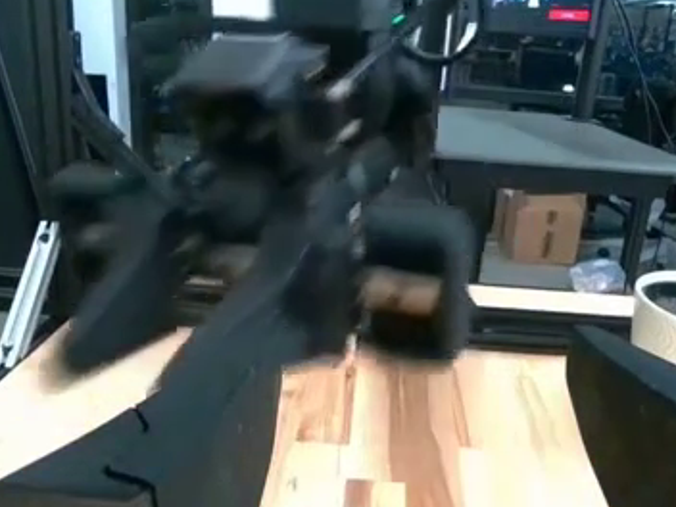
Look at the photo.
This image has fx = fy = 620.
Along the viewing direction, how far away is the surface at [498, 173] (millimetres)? about 970 millimetres
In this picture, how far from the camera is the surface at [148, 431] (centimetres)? about 6.9 centimetres
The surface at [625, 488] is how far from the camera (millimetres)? about 85 millimetres
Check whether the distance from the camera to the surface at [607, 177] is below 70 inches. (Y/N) Y
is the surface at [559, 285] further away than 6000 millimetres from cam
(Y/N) N
